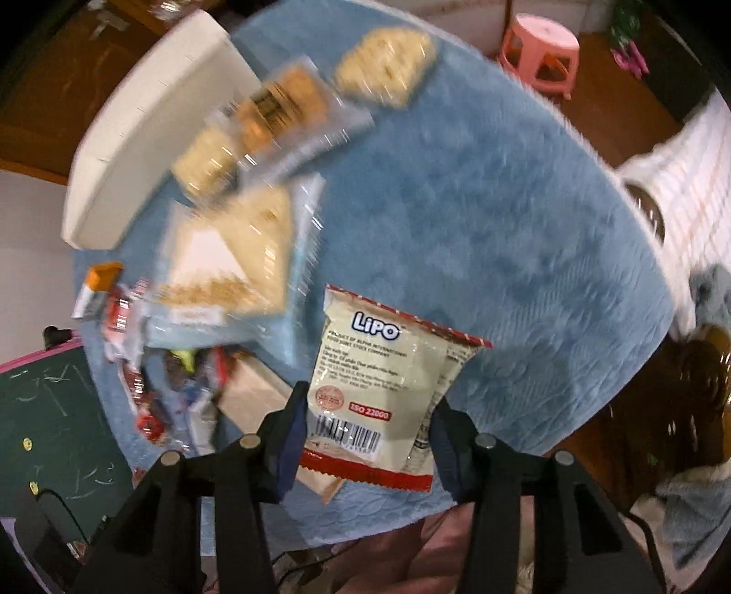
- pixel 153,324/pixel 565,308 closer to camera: pixel 565,308
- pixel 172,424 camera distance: 227 mm
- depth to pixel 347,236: 193 mm
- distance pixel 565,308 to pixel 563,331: 16 mm
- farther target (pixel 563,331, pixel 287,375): pixel 287,375
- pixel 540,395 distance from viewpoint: 163 mm
